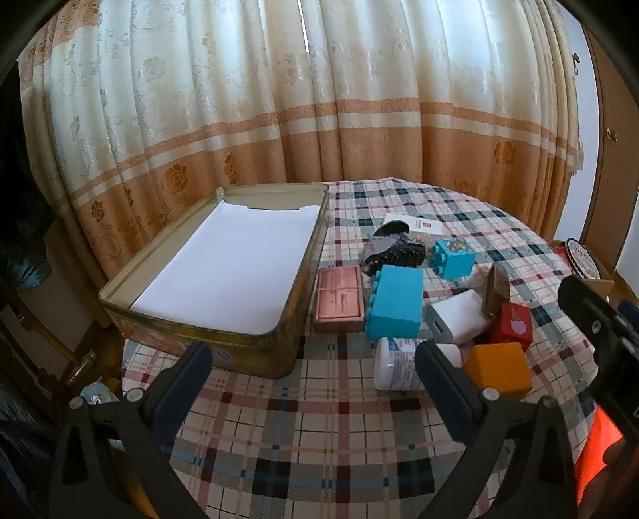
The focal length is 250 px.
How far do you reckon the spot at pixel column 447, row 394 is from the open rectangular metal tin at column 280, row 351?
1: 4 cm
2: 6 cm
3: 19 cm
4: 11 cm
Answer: 4
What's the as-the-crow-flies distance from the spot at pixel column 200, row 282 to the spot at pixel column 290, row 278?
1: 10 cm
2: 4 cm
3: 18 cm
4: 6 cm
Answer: 1
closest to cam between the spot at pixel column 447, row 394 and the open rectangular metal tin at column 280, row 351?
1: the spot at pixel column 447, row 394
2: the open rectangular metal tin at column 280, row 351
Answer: 1
